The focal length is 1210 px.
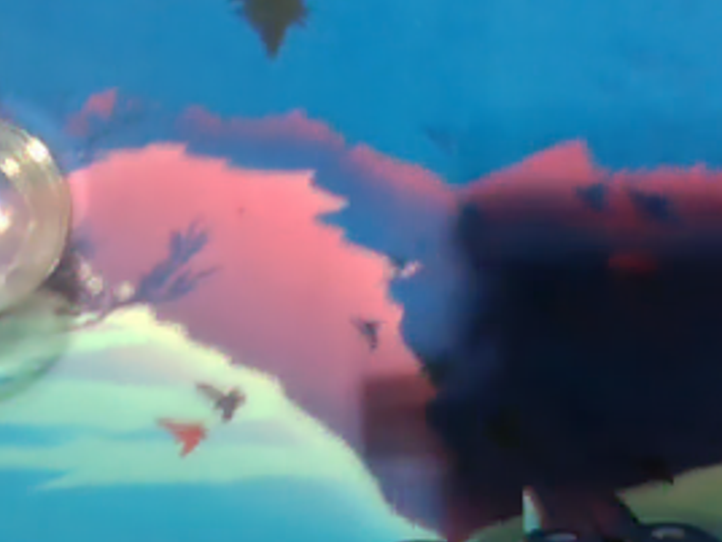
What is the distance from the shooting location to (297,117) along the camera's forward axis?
41.8cm

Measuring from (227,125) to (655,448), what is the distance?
189 millimetres

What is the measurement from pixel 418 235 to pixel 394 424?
0.230 feet

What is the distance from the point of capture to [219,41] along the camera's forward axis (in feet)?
1.360

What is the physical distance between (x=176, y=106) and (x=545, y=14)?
0.130m

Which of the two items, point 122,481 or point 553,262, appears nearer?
point 553,262

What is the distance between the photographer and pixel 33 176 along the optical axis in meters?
0.427

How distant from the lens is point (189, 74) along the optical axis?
1.370ft

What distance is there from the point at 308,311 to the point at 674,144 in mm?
139

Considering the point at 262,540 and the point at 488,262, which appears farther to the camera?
the point at 262,540

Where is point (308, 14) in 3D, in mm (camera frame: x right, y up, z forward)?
(-18, 87, 410)

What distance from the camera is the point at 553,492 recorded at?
442 mm

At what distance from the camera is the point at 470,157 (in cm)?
41.6

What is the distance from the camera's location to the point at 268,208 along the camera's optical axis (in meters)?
0.426

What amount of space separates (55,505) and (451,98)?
21.1cm

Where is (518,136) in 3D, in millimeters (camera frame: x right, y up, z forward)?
(54, 46, 413)

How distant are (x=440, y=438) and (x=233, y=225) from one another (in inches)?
4.20

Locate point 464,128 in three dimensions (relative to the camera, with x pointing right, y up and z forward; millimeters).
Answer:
(35, 49, 414)

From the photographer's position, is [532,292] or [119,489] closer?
[532,292]

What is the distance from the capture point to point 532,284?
42.4 centimetres

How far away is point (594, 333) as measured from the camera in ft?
1.399
